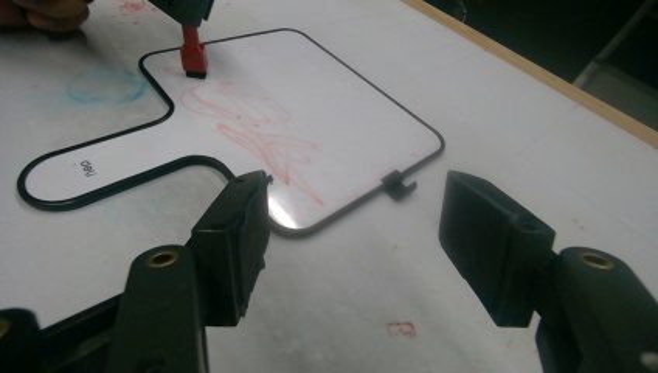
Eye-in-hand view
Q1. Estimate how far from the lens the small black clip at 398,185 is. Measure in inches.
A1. 8.6 inches

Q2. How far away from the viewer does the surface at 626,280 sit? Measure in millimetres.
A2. 61 millimetres

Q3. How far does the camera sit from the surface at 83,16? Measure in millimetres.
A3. 256 millimetres

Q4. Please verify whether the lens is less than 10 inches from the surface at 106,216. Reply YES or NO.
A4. YES

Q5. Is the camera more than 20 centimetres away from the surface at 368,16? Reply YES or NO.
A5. YES

